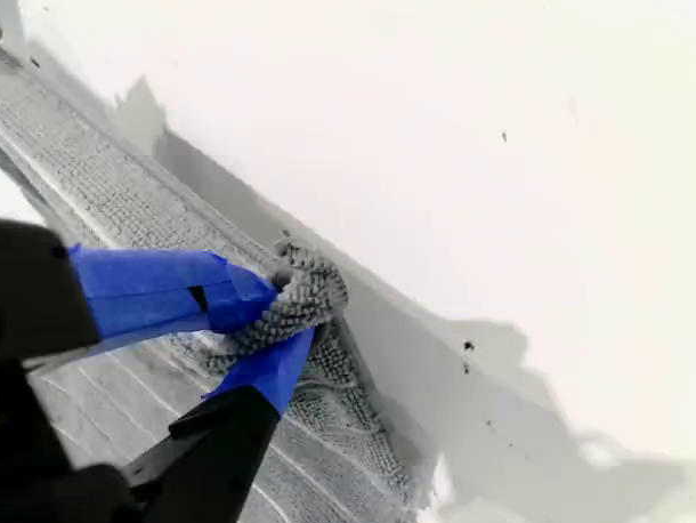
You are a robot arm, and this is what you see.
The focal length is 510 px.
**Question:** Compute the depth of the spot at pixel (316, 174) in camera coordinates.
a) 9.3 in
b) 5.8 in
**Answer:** b) 5.8 in

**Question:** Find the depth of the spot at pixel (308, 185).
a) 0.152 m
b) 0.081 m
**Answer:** a) 0.152 m

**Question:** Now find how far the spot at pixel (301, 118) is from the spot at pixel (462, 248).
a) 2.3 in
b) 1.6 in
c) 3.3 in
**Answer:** a) 2.3 in

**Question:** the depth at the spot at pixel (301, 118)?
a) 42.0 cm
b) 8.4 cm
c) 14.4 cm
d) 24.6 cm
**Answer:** c) 14.4 cm

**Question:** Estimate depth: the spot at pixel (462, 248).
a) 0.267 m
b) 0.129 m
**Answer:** b) 0.129 m

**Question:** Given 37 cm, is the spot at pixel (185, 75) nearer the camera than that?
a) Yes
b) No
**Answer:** a) Yes

